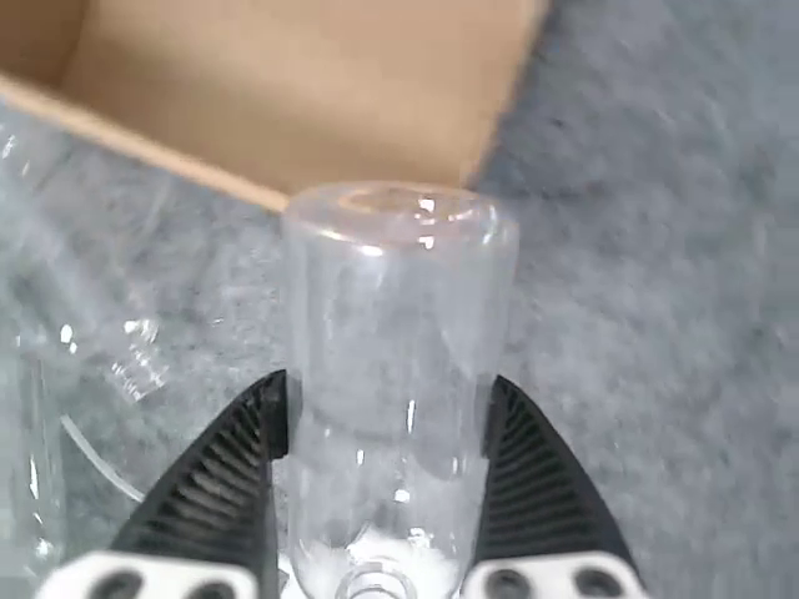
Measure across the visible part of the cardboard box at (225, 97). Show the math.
True size ~ 17.4 cm
Endpoints: (59, 97), (511, 97)
Size in pixels = 511 - 59 = 452 px
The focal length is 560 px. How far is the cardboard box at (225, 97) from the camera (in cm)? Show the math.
Depth = focal length * true size / size in pixels = 560 * 17.4 / 452 = 21.6 cm
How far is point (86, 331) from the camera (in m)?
0.228
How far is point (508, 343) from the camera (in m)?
0.214
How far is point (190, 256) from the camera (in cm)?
22.2
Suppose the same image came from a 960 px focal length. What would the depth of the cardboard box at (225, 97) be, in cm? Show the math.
Depth = focal length * true size / size in pixels = 960 * 17.4 / 452 = 37.0 cm
